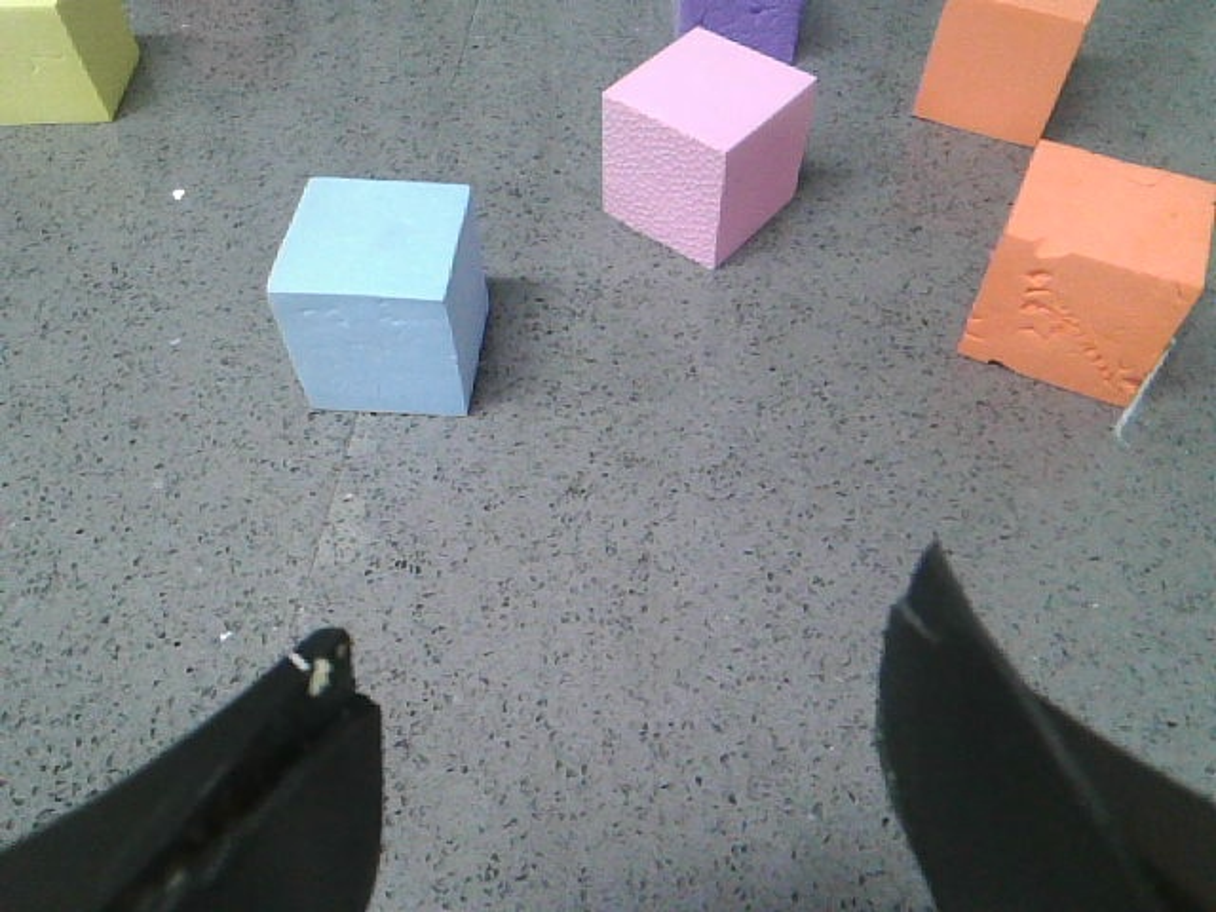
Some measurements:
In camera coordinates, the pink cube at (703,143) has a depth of 349 millimetres.
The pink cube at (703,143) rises 59 millimetres from the table.
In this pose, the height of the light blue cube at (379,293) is 60 millimetres.
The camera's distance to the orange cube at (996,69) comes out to 420 millimetres.
